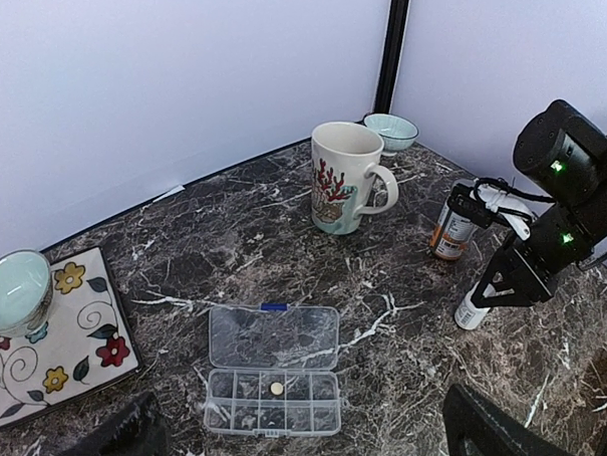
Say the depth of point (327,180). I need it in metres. about 0.430 m
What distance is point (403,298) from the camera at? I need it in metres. about 0.414 m
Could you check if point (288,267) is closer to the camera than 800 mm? yes
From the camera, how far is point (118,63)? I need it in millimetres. about 392 mm
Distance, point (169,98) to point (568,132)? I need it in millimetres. about 508 mm
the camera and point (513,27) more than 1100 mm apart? no
